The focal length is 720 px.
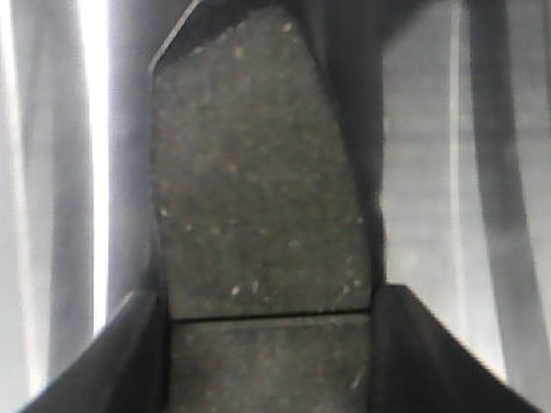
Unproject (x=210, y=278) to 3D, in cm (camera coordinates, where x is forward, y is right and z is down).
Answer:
(11.6, -1.0, 1.1)

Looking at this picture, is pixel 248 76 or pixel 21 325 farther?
pixel 21 325

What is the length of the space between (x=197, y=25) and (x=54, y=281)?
5.8cm

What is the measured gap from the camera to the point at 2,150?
0.134m

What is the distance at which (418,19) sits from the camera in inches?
5.09

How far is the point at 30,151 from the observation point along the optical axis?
13.4cm

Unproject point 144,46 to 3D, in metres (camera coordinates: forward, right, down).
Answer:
(0.128, -0.023, -0.029)

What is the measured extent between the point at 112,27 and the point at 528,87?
0.076 metres

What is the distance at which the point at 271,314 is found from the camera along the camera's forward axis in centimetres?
11.7

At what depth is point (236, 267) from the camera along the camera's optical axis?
0.381 feet

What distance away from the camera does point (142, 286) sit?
0.142 meters

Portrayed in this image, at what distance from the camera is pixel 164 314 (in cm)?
11.6

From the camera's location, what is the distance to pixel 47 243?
13.8 cm

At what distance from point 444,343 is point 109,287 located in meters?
0.070

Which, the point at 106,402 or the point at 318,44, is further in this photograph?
the point at 318,44

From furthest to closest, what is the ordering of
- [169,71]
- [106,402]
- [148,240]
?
[148,240] → [169,71] → [106,402]

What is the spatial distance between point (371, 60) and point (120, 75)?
1.79 inches

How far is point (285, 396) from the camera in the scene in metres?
0.118

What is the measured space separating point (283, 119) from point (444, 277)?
4.8cm

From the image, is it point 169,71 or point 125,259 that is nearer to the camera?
point 169,71

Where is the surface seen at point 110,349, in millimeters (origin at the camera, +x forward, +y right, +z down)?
(97, -22, 19)

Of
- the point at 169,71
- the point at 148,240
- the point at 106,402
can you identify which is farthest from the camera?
the point at 148,240

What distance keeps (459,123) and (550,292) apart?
37 millimetres
